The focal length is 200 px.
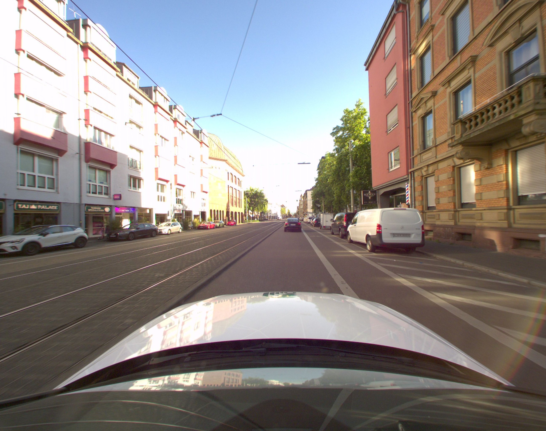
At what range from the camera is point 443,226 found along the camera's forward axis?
10682 mm

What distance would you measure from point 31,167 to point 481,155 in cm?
2486

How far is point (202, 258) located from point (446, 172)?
40.6ft

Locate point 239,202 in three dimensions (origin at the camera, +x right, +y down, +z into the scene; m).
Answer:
(-12.00, -3.82, 65.28)

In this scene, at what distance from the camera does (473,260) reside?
6570 mm

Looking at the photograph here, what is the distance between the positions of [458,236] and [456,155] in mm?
3978

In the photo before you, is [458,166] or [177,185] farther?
[177,185]

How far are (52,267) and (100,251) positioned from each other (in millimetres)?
5254

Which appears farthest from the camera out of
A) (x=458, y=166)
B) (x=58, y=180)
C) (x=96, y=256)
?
(x=58, y=180)

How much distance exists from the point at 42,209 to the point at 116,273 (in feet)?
46.3

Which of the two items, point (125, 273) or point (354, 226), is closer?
point (125, 273)

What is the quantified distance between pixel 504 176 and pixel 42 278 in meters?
15.1

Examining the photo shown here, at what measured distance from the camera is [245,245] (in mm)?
11018

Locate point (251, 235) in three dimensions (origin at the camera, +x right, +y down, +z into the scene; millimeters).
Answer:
(-2141, 1829, 17544)

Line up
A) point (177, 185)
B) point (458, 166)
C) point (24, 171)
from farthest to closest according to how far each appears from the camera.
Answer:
point (177, 185), point (24, 171), point (458, 166)

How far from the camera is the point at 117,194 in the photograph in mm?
19703

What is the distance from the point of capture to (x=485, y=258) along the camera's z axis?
22.7 feet

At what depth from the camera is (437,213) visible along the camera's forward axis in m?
11.2

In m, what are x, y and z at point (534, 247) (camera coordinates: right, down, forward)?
(8.64, 1.10, 6.85)

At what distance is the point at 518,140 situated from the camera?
279 inches

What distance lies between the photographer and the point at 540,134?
19.1 ft

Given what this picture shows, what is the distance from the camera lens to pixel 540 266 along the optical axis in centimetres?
560
